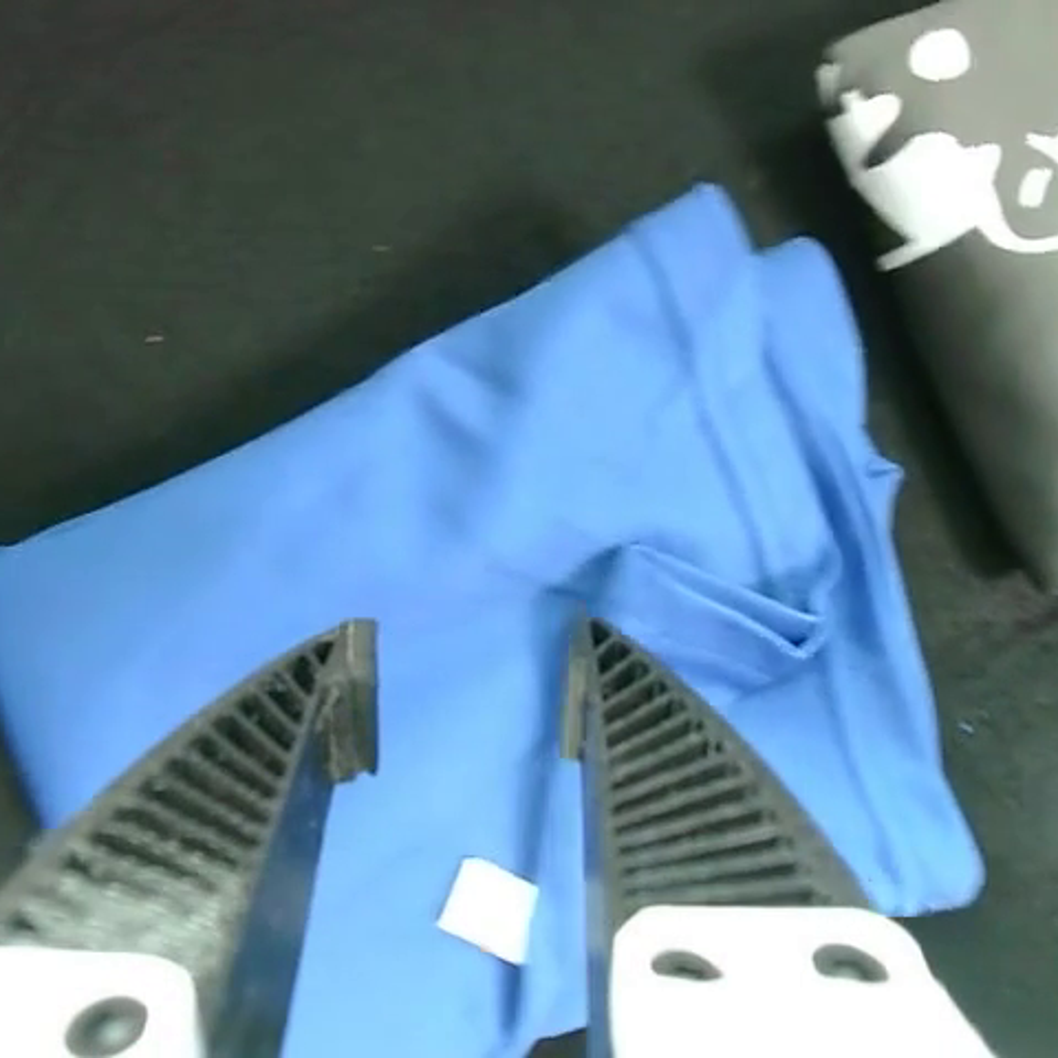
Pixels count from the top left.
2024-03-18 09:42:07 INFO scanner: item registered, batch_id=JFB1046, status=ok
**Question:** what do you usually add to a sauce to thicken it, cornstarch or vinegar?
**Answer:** cornstarch

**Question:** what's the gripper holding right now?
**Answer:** nothing, it's open

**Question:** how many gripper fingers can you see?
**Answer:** two

**Question:** Please determine how far apart the small white label at [486, 902] and the blue shirt at [439, 508] are.
**Answer:** 9.3 cm.

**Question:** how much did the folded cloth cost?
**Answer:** i can't tell what it cost from the photo.

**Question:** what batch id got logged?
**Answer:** JFB1046

**Question:** Across, is the small white label at [486, 902] bigger than 1 cm?
**Answer:** Yes.

